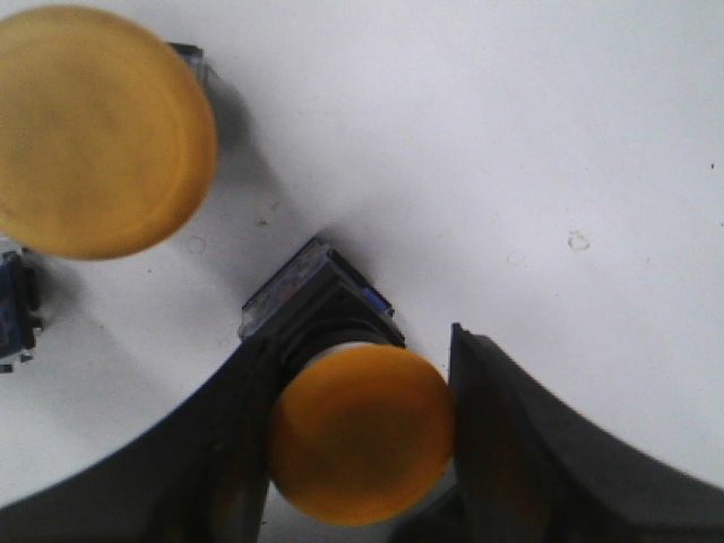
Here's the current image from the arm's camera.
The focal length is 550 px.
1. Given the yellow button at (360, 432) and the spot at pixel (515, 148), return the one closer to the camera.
The yellow button at (360, 432), I think.
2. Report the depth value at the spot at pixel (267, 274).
About 17.3 centimetres.
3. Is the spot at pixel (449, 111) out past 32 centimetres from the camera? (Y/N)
N
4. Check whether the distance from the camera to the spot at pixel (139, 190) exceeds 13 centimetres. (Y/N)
N
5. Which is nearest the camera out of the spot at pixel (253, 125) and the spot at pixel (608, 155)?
The nearer one is the spot at pixel (253, 125).
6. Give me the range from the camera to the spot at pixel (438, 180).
Somewhere near 17.7 centimetres.
